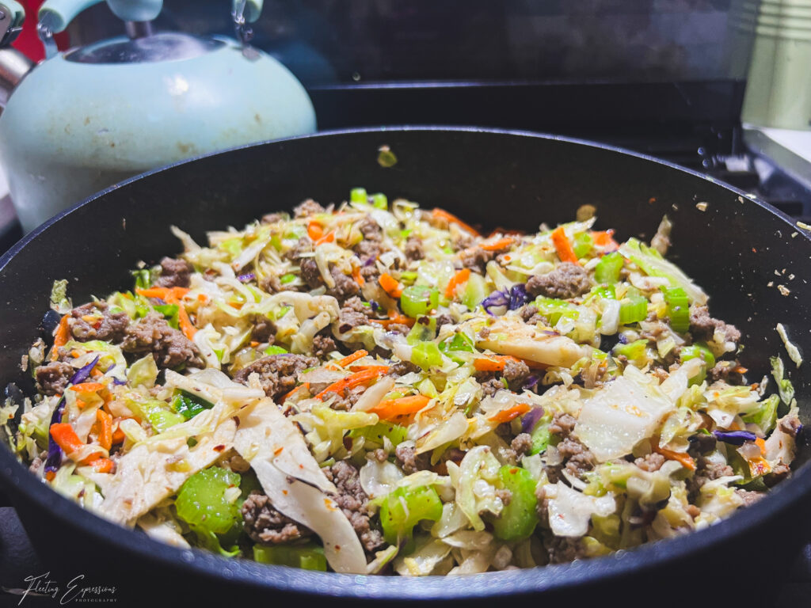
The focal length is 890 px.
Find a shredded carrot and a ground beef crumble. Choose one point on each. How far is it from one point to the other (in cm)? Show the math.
Shredded carrot: at (349, 381), depth ~ 29.6 cm
Ground beef crumble: at (355, 503), depth ~ 26.5 cm
Offset across the image ~ 3.3 cm
Depth offset = 29.6 - 26.5 = 3.1 cm
Total distance = sqrt(offset across the image**2 + depth offset**2) = sqrt(3.3**2 + 3.1**2) = 4.5 cm
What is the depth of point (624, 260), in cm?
36.4
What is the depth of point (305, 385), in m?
0.30
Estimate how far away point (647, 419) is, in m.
0.27
